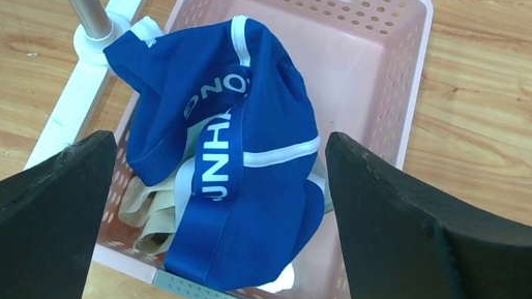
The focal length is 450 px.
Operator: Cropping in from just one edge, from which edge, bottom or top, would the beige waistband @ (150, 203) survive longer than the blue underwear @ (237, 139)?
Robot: Top
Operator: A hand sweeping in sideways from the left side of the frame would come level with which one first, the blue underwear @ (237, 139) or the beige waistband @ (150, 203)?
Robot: The beige waistband
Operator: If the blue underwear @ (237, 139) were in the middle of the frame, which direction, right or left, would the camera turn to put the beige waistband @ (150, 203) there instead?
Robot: Left
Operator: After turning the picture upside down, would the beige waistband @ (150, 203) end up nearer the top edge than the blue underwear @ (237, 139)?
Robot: Yes
